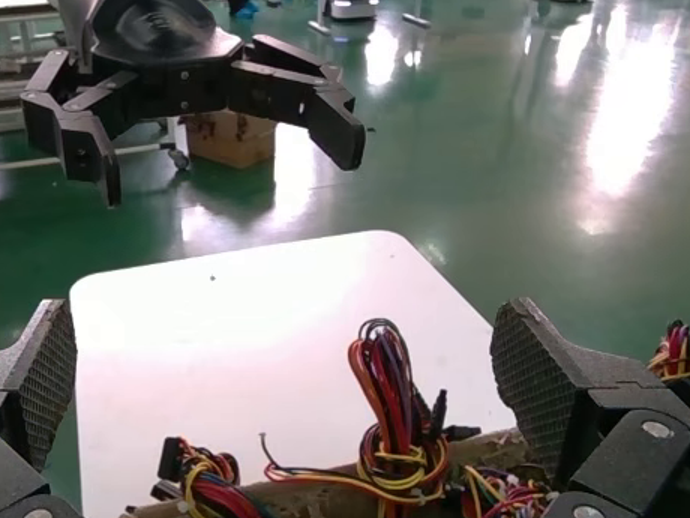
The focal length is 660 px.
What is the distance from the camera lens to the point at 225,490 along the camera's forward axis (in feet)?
1.098

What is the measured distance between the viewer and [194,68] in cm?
29.6

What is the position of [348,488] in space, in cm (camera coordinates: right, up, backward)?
(0.1, -12.9, -36.9)

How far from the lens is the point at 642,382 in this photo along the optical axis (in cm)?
12.1

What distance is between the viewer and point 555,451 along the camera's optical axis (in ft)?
0.411

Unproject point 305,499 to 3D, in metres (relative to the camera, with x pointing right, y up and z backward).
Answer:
(-0.023, -0.134, -0.360)

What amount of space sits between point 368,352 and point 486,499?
0.088m

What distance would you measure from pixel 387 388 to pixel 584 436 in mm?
221

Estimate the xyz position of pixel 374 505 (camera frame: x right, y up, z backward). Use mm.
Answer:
(16, -141, -378)

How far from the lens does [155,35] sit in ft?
0.974

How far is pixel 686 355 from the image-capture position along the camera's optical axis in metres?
0.442

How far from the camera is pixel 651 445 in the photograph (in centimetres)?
10.1

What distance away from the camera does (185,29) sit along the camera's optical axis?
0.301m

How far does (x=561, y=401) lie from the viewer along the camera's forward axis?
0.405ft
